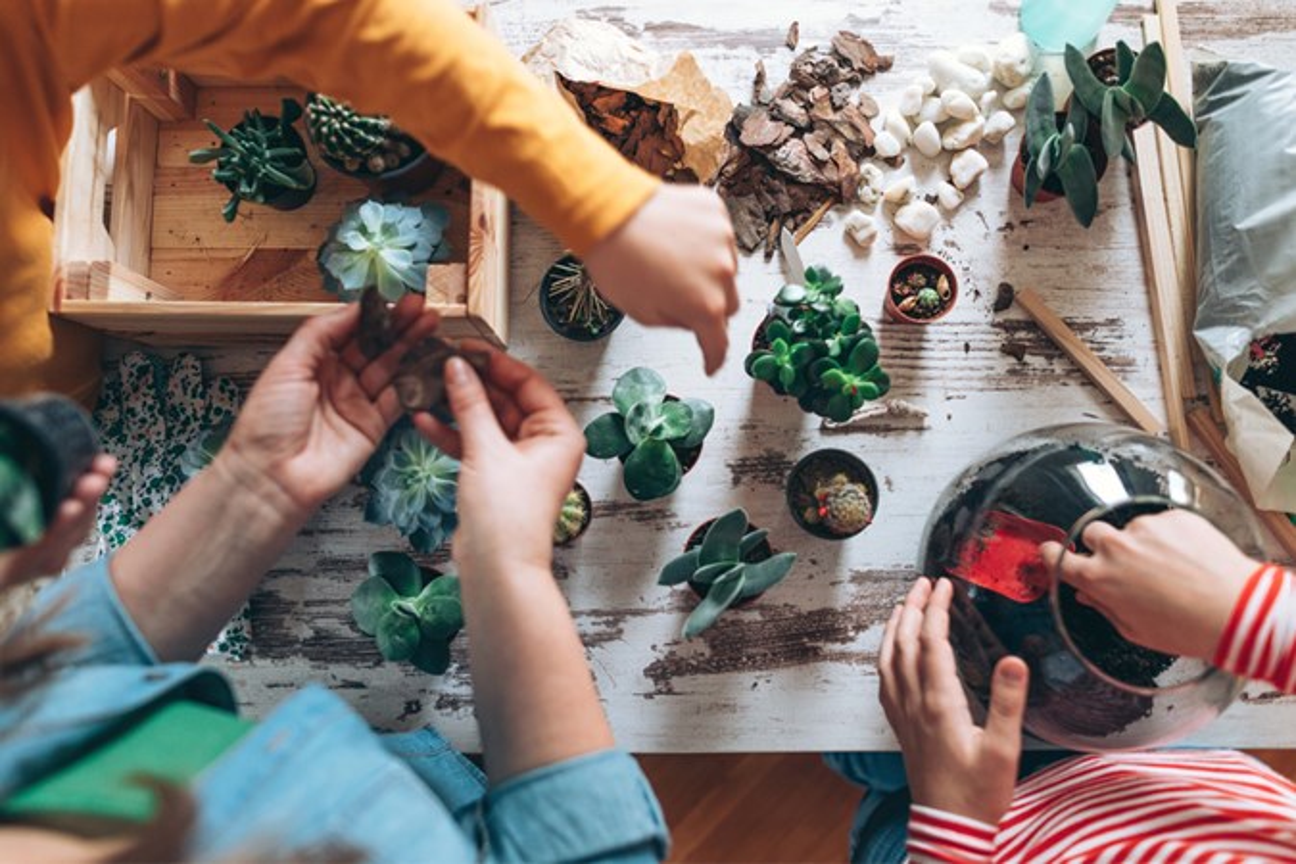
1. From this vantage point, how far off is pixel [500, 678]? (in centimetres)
Looks like 80.4 cm.
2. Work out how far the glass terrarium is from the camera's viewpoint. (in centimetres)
Approximately 85.7 cm.
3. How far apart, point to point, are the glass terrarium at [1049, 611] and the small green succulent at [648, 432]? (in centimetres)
Close to 31.1 cm.
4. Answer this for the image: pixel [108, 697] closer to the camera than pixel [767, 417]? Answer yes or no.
Yes.
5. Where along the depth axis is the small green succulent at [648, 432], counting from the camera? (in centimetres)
The camera is 98.4 cm from the small green succulent at [648, 432].
